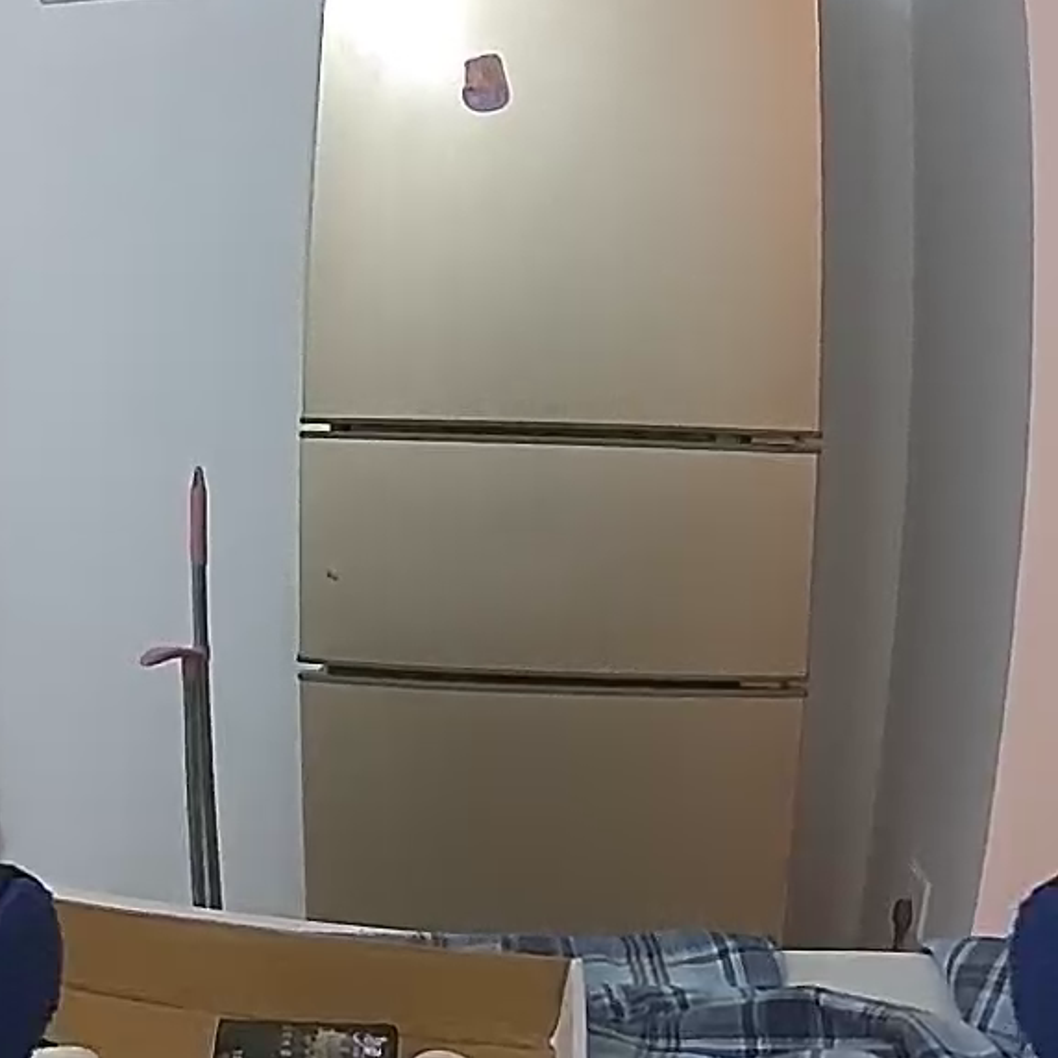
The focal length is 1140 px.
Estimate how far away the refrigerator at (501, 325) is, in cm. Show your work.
True size ~ 51.4 cm
Edge pixels: (307, 323), (819, 329)
Size in pixels = sqrt((819 - 307)**2 + (329 - 323)**2) = 512 px
Distance from the camera = focal length * true size / size in pixels = 1140 * 51.4 / 512 = 114.4 cm
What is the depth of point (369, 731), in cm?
115.4
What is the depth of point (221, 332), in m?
1.633
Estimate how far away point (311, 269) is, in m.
1.112
